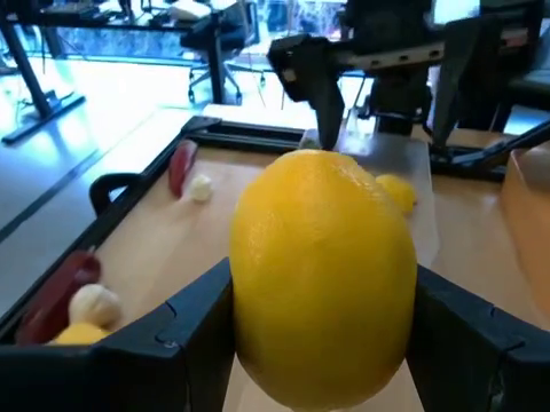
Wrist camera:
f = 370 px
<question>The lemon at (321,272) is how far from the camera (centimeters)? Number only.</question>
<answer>7.5</answer>
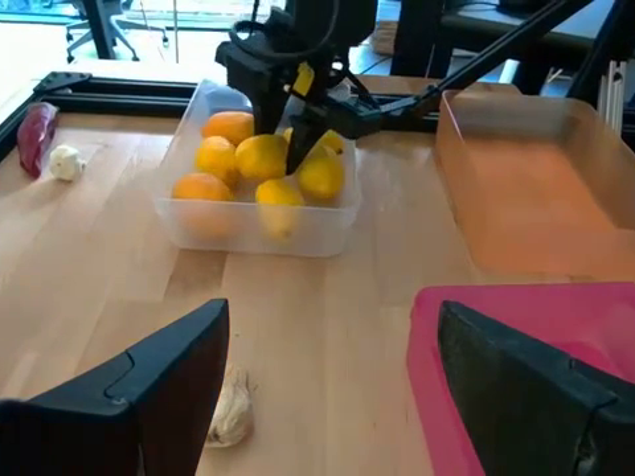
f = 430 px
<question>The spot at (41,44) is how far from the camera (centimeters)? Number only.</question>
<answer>278.4</answer>
